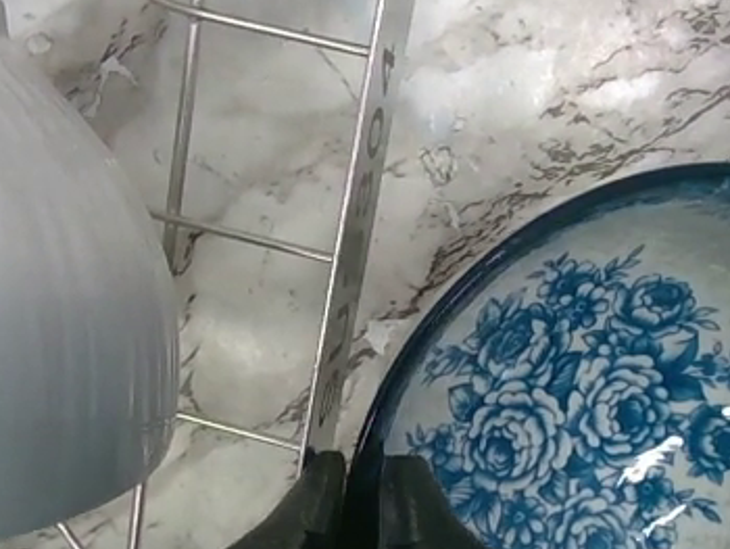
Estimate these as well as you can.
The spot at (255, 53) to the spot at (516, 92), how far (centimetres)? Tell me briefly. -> They're about 6.2 centimetres apart.
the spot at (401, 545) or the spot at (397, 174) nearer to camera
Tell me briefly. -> The spot at (401, 545) is the nearer one.
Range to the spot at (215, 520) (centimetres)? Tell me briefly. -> About 21.7 centimetres from the camera.
